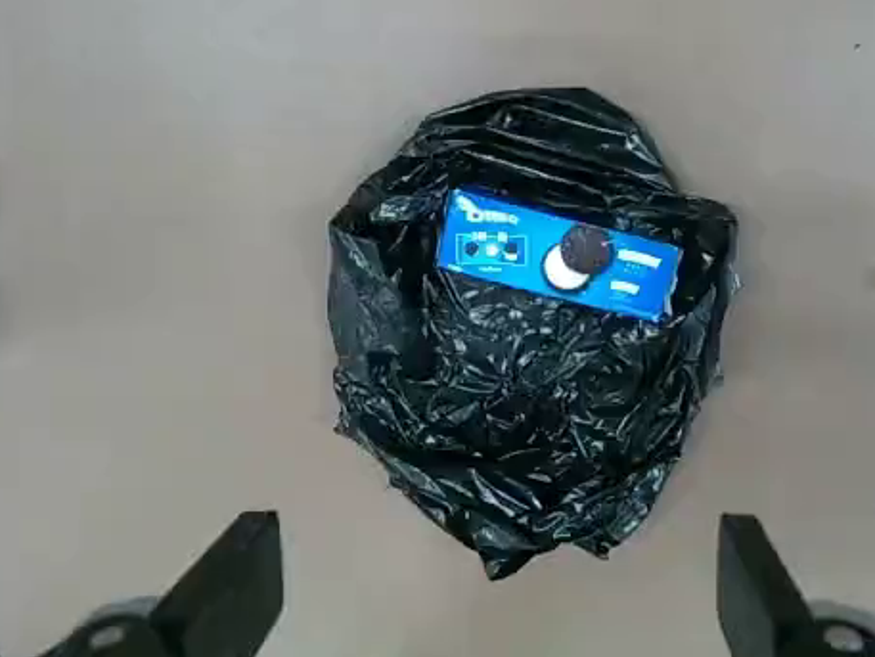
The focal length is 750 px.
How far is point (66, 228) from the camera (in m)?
0.623
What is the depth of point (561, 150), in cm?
56.3
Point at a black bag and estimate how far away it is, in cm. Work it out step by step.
Location: (529, 416)
Endpoints: (379, 172), (676, 457)
Apparent size = sqrt((676 - 379)^2 + (457 - 172)^2) = 412 px
Real size ≈ 32.7 cm
Distance from the camera = focal length * real size / apparent size = 750 * 32.7 / 412 = 59.5 cm
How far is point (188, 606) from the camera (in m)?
0.108
